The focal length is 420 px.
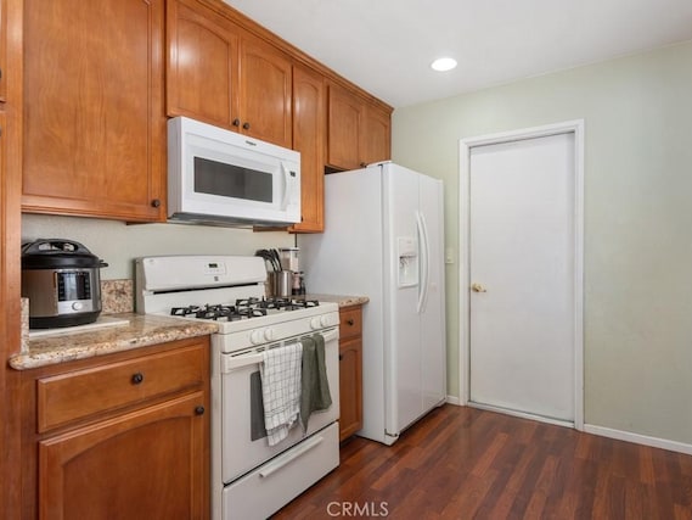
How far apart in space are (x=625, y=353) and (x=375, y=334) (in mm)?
1586

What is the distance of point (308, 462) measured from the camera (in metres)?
2.12

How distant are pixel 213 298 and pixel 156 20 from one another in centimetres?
136

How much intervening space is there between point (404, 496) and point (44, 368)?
1646 mm

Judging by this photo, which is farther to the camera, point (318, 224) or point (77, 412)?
point (318, 224)

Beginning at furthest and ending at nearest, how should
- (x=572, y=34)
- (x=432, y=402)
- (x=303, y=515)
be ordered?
(x=432, y=402) → (x=572, y=34) → (x=303, y=515)

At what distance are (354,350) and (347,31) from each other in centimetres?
185

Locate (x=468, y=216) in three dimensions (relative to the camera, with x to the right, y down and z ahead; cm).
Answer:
(95, -34, 321)

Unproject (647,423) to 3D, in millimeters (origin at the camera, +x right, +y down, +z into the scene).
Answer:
(1860, 1005, 2536)

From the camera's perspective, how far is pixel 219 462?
173 cm

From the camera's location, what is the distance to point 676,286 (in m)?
2.44

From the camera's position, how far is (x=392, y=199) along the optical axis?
260 cm

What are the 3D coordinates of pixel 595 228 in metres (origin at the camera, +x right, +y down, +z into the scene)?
(1.62, -0.20, 2.68)

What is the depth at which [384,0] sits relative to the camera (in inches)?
80.1

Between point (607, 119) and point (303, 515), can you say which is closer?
point (303, 515)

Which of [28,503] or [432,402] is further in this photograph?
[432,402]

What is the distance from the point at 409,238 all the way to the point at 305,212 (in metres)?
0.70

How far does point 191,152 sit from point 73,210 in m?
0.53

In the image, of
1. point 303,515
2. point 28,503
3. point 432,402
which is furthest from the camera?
point 432,402

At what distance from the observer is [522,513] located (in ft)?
6.25

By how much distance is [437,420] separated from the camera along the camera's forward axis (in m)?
2.97

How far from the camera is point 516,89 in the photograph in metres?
2.96

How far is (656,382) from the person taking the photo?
251 cm
